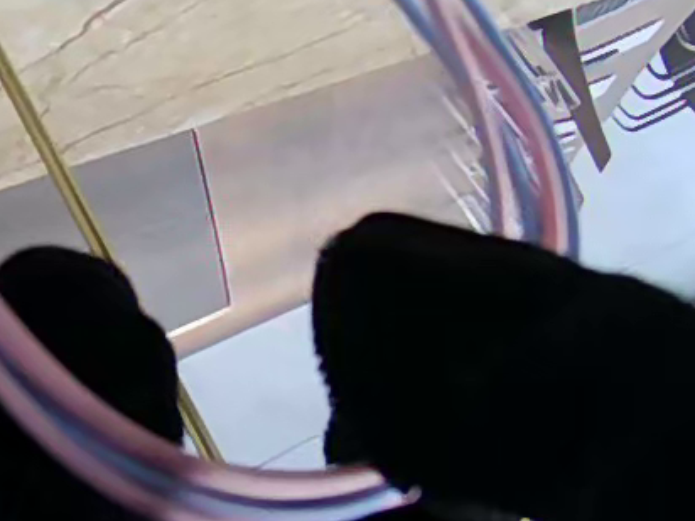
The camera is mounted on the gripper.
From the look of it, pixel (594,24) is 103.6 cm from the camera.
Measured from the camera, the closer of pixel (636,218) and pixel (284,123) is pixel (284,123).
Between pixel (680,90) and pixel (46,91), the one that lies farther from the camera is pixel (680,90).
The distance between the lens and pixel (248,184) is 68.5 cm.
